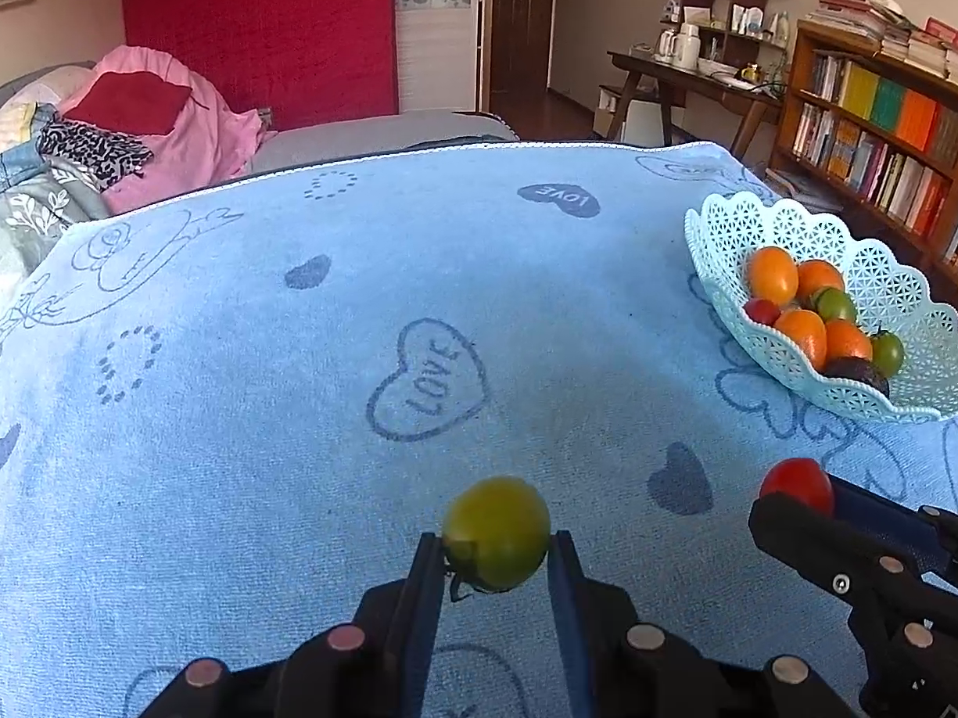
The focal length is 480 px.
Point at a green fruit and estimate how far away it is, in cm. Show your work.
Location: (498, 522)
Endpoints: (496, 477), (496, 591)
Size in the image = 591 − 477 = 114 px
Physical size ≈ 2.9 cm
Distance = focal length × physical size ÷ size in the image = 480 × 2.9 ÷ 114 = 12.2 cm
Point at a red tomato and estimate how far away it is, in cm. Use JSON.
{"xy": [798, 476], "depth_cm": 12.5}
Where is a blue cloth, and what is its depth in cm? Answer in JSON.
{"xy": [220, 417], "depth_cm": 20.5}
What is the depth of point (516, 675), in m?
0.147
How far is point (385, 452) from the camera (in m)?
0.202
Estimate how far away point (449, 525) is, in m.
0.116
